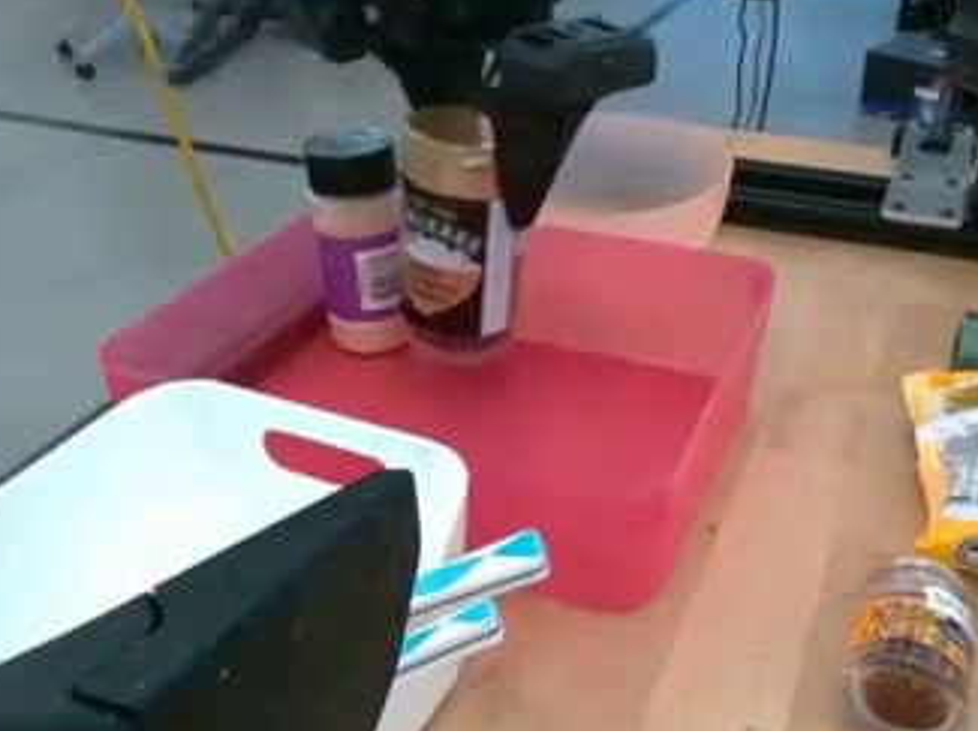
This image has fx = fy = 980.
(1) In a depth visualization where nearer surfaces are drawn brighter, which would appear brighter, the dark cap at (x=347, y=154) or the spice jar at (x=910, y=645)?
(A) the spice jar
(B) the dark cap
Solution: A
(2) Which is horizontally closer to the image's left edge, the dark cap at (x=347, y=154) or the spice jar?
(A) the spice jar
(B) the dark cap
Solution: B
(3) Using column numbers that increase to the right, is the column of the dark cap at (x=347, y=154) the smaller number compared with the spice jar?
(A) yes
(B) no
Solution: A
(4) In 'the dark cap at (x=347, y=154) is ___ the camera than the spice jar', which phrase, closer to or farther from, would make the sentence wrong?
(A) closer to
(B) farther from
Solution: A
